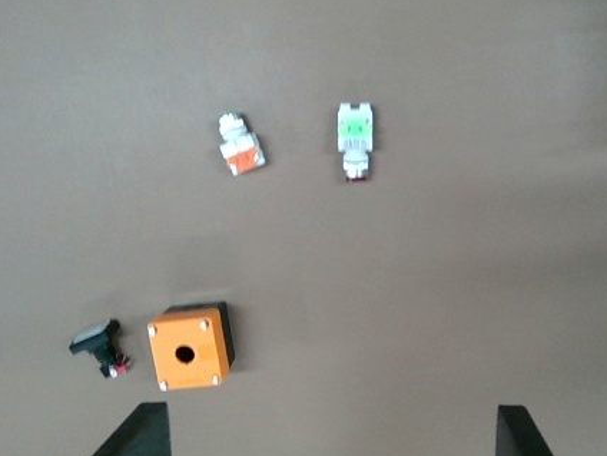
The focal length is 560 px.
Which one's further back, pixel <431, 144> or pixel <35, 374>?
Looking at pixel <431, 144> and pixel <35, 374>, the one further back is pixel <35, 374>.
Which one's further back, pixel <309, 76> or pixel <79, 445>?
Looking at pixel <309, 76> and pixel <79, 445>, the one further back is pixel <79, 445>.
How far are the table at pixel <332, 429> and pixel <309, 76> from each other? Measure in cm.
A straight line from the table at pixel <332, 429> to pixel <309, 76> would be 42.3 cm long.
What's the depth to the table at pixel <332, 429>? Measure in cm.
Judging by eye, the table at pixel <332, 429> is 68.7 cm from the camera.
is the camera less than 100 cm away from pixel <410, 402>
yes
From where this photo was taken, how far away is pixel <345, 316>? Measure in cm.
Pixel <345, 316> has a depth from the camera of 65.9 cm.
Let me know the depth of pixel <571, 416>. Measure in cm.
The depth at pixel <571, 416> is 64.7 cm.
